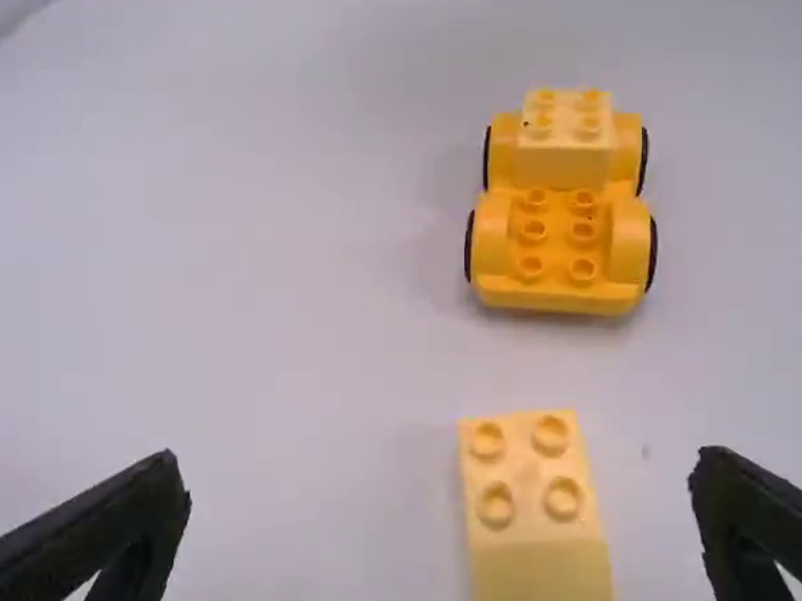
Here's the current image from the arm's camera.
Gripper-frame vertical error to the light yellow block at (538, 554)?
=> 3.8 centimeters down.
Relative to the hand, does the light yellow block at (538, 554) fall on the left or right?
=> Right.
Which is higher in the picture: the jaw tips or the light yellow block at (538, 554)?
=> The jaw tips.
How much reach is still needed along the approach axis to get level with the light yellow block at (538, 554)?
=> 1.3 centimeters.
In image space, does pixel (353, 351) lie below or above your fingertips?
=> Above.
